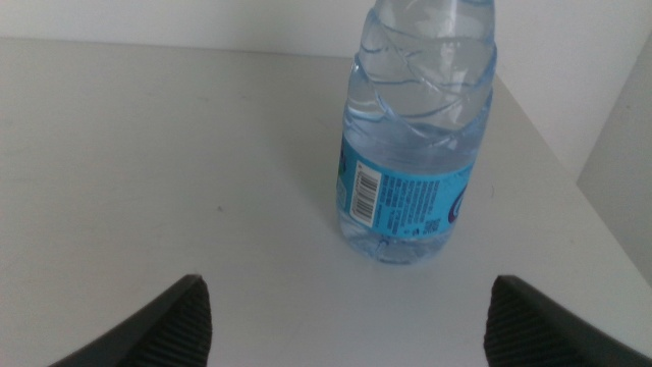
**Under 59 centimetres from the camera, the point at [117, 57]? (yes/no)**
yes

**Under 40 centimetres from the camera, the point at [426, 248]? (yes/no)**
yes

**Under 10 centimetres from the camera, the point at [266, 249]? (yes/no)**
no

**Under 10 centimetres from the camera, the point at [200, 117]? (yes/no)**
no

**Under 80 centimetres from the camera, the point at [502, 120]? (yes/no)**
yes

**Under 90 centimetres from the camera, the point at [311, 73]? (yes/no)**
yes

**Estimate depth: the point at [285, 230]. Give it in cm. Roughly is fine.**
26

